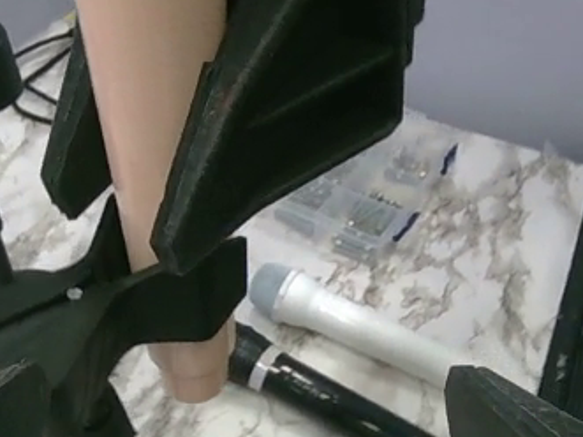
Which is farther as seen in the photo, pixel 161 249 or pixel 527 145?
pixel 527 145

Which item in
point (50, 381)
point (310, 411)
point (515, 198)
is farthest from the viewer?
point (515, 198)

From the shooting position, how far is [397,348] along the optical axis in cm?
53.7

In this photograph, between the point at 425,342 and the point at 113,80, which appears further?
the point at 425,342

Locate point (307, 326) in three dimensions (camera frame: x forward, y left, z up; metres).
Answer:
(0.567, -0.013, -0.090)

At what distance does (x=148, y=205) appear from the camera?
7.15 inches

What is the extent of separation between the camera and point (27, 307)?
175mm

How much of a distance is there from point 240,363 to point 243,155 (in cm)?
36.5

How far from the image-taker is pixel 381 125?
19.7cm

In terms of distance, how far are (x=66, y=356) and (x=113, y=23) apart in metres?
0.078

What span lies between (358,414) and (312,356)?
86mm

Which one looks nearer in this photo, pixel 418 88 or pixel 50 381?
pixel 50 381

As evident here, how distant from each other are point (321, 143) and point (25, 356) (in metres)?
0.095

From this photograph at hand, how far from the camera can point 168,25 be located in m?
0.153

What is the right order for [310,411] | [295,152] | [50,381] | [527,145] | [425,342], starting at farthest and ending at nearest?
[527,145] > [425,342] > [310,411] > [295,152] > [50,381]

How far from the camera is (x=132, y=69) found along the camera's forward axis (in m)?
0.159

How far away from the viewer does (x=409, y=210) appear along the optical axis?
67.7 cm

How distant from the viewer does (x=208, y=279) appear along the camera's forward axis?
197 mm

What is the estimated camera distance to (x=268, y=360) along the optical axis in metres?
0.510

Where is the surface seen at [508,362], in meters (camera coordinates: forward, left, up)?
(0.567, -0.180, -0.120)

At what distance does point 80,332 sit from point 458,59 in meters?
0.713

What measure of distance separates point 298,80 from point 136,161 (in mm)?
45

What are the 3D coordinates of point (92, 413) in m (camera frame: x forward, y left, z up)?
(0.204, 0.061, -0.059)
